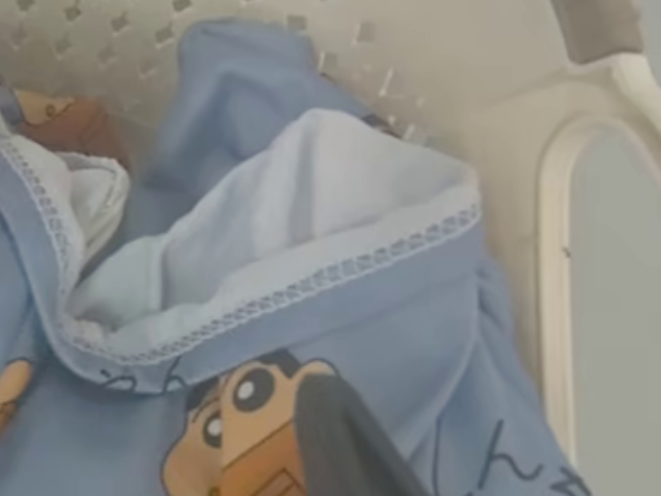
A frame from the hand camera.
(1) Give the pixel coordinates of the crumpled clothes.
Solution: (18, 340)
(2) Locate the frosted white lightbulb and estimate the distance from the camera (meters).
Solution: frosted white lightbulb not visible
